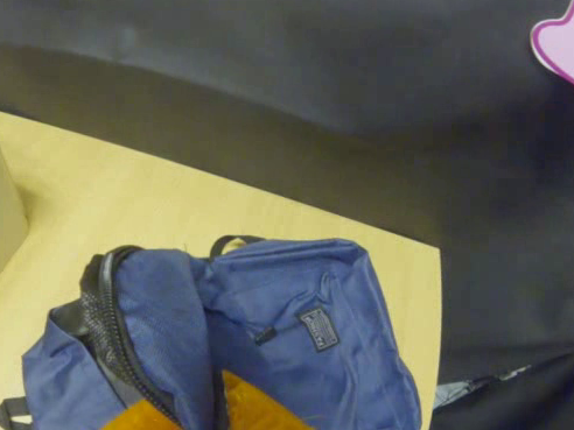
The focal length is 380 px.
[request] Let me know the depth of the spot at pixel column 180, row 150.
(a) 1620 mm (b) 322 mm (c) 945 mm (d) 552 mm
[reply] d
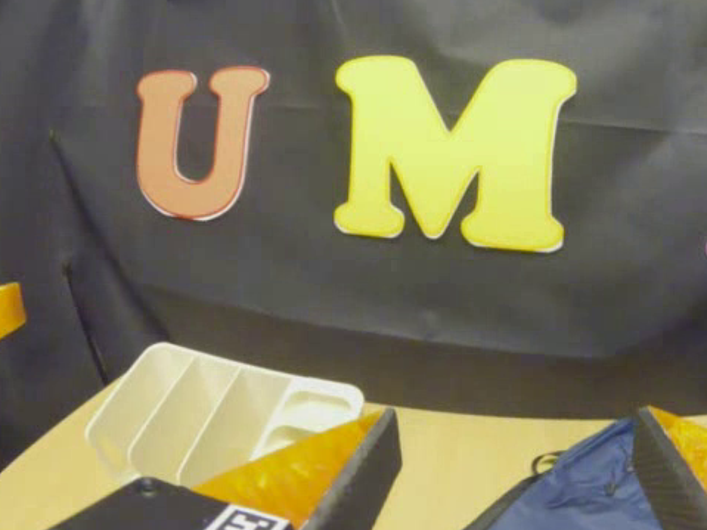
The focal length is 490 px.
[request] Let me know the depth of the spot at pixel column 400, row 154.
(a) 149 mm (b) 689 mm (c) 69 mm (d) 320 mm
[reply] b
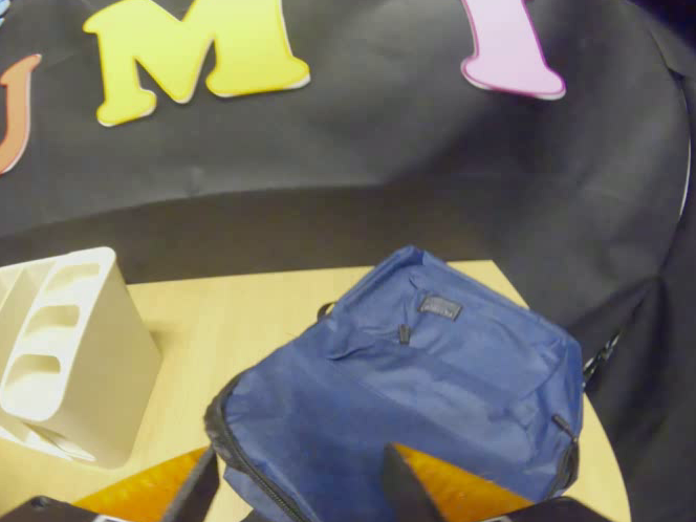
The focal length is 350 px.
[request] Let me know the depth of the spot at pixel column 212, row 276.
(a) 954 mm (b) 614 mm
[reply] b
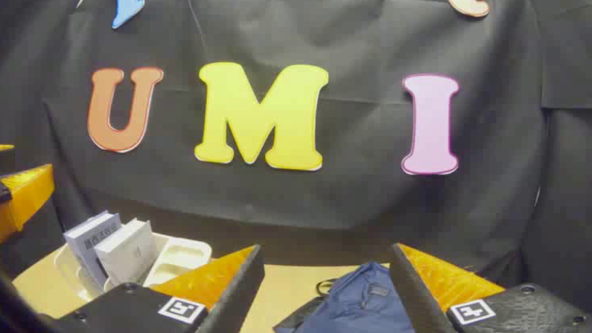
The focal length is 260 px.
[request] Let me know the depth of the wooden table at column 266, row 314.
(a) 943 mm (b) 535 mm
[reply] b
